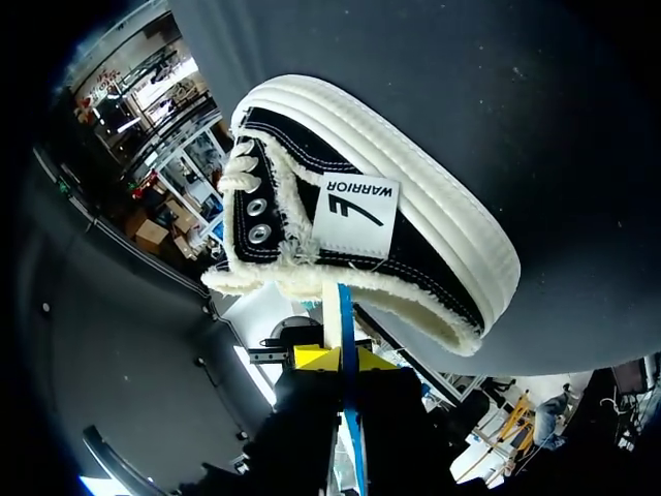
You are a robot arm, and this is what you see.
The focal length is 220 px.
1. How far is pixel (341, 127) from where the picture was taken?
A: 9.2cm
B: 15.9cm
A
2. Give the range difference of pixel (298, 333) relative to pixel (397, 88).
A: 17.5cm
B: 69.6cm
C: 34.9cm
A
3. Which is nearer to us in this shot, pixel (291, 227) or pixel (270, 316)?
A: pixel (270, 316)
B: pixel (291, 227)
B
